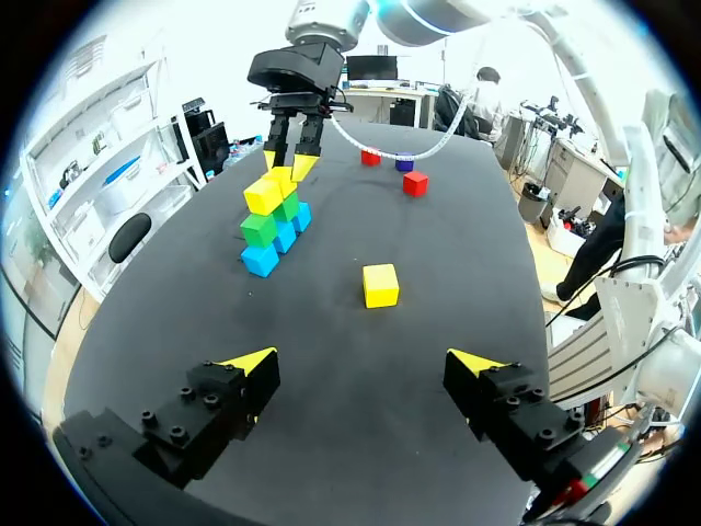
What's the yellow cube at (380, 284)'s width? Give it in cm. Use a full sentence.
The estimated width of the yellow cube at (380, 284) is 3.1 centimeters.
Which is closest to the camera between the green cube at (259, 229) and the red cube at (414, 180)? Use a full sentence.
In this photo, of the green cube at (259, 229) and the red cube at (414, 180), the one closer to the camera is the green cube.
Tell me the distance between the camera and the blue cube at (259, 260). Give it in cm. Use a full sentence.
The blue cube at (259, 260) is at a depth of 23.8 centimeters.
